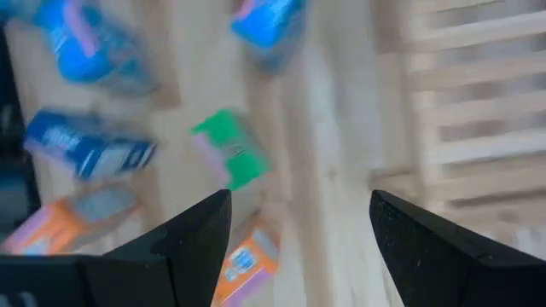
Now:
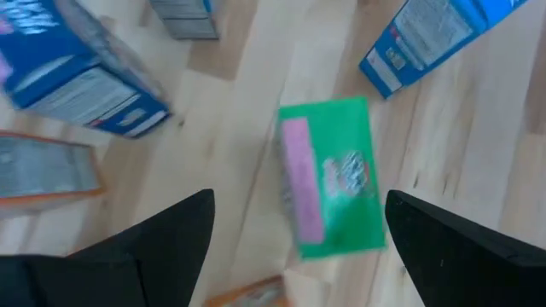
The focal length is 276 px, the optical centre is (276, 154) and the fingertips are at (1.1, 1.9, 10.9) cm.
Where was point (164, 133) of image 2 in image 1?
[158, 156]
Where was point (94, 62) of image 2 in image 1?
[104, 146]
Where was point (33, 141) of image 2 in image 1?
[94, 193]
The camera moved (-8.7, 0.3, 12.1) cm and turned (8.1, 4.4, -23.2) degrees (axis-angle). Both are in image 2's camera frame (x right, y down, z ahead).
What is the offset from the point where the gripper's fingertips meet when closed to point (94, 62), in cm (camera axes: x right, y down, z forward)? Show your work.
In image 1: (104, 146)
Lens distortion: small
With the camera's turn undone = (104, 146) rotated by (-8.1, -4.4, 23.2) degrees = (86, 110)
Parallax in y = 110 - 62 = 48 px
Pixels from centre = 110 - 154 = -44 px
Depth = (focal length * move down - pixels from centre * move ahead) / parallax = (276 * 0.3 - (-44) * 12.1) / 48 = (82.8 - (-532.4)) / 48 = 615.2 / 48 = 12.8 cm
Right of the camera ≈ -8.6 cm
Down from the camera ≈ -4.3 cm
From the fingertips = (right, down, depth) - fingertips = (-8.6, -4.3, 12.8) - (1.1, 1.9, 10.9) = (-9.7, -6.2, 1.9) cm
If I closed now, would that point be between the fingertips? no
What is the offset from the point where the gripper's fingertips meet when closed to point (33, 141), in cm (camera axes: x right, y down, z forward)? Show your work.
In image 1: (94, 193)
Lens distortion: small
With the camera's turn undone = (94, 193) rotated by (-8.1, -4.4, 23.2) degrees = (51, 150)
Parallax in x = 51 - 33 = 18 px
Pixels from centre = 51 - 276 = -225 px
Depth = (focal length * move right - pixels from centre * move ahead) / parallax = (276 * (-8.7) - (-225) * 12.1) / 18 = (-2401.2 - (-2722.5)) / 18 = 321.3 / 18 = 17.9 cm
Right of the camera ≈ -16.0 cm
Down from the camera ≈ -0.8 cm
From the fingertips = (right, down, depth) - fingertips = (-16.0, -0.8, 17.9) - (1.1, 1.9, 10.9) = (-17.1, -2.7, 7.0) cm
If I closed now, would that point be between the fingertips? no
